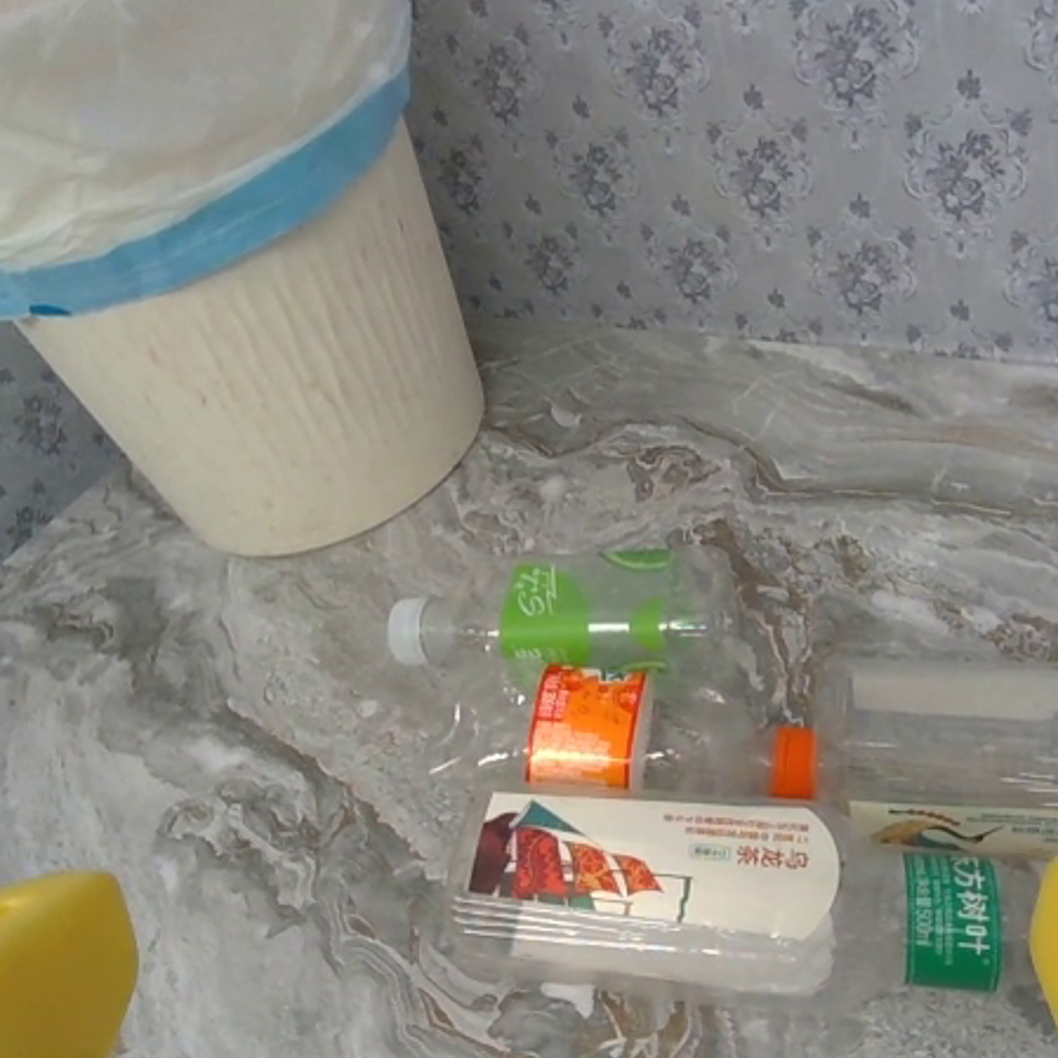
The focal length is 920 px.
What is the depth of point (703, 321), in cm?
64.7
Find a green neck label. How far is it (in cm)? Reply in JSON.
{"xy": [955, 929], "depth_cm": 27.6}
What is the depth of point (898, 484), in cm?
47.8
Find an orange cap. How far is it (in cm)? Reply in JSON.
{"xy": [797, 745], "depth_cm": 34.7}
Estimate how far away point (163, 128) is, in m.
0.376
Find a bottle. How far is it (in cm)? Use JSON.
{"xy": [719, 898], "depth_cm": 28.3}
